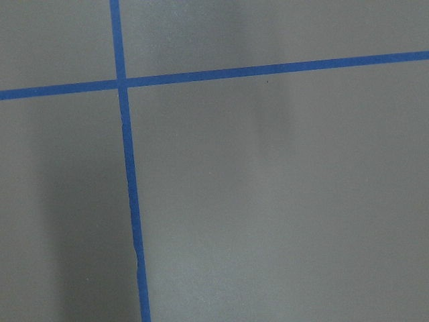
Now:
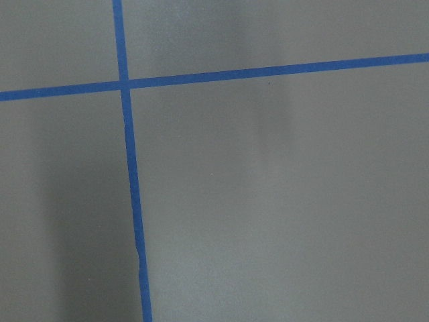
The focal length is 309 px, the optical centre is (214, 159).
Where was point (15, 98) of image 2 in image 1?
[12, 97]
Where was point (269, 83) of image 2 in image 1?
[267, 81]
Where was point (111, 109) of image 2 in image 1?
[109, 107]
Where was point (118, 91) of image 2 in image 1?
[116, 90]
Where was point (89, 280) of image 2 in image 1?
[87, 279]
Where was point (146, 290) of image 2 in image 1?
[144, 290]
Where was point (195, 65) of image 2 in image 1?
[193, 63]
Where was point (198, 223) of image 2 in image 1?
[197, 222]
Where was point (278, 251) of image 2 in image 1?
[277, 250]
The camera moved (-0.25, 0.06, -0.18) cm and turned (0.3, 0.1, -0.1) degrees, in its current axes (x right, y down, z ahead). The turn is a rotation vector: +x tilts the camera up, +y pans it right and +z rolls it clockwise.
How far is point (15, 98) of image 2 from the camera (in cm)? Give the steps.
In image 1: (12, 97)
Lens distortion: small
With the camera's turn undone = (12, 97) rotated by (-0.3, -0.1, 0.1) degrees = (12, 98)
Shift in x = 12 - 15 = -3 px, too small to triangulate
Depth ≈ 33.6 cm
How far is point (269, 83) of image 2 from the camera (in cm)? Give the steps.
In image 1: (267, 81)
Lens distortion: small
With the camera's turn undone = (267, 81) rotated by (-0.3, -0.1, 0.1) degrees = (267, 83)
Shift in x = 267 - 269 = -2 px, too small to triangulate
Depth ≈ 35.1 cm
